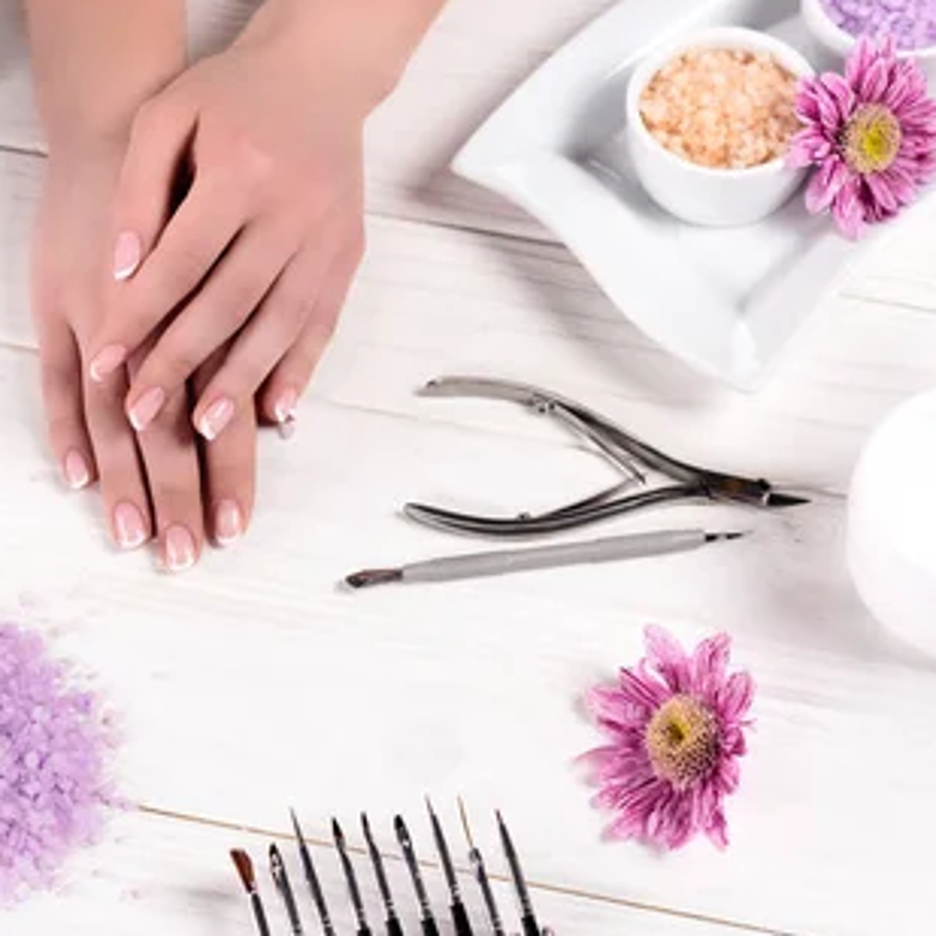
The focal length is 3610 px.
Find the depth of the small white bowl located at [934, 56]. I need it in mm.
About 1355 millimetres.
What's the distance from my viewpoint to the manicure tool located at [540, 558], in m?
About 1.279 metres.
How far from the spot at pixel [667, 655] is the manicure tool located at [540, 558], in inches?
About 2.5 inches.
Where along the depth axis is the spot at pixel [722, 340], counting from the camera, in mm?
About 1318 millimetres.
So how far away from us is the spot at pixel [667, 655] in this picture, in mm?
About 1241 millimetres.
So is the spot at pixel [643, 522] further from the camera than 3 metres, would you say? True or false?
False.
